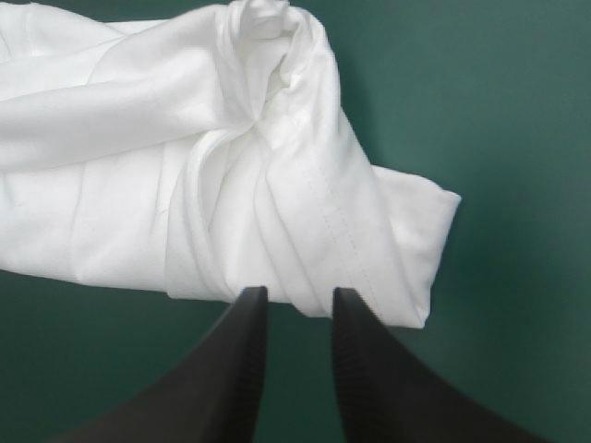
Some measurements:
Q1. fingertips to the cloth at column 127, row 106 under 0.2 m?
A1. Yes

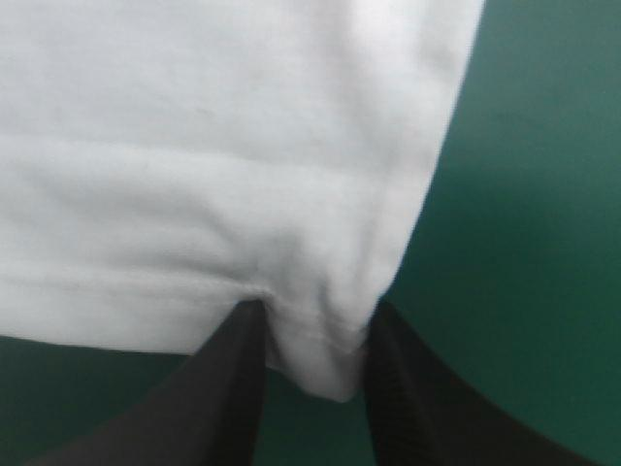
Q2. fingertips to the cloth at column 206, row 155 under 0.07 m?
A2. Yes

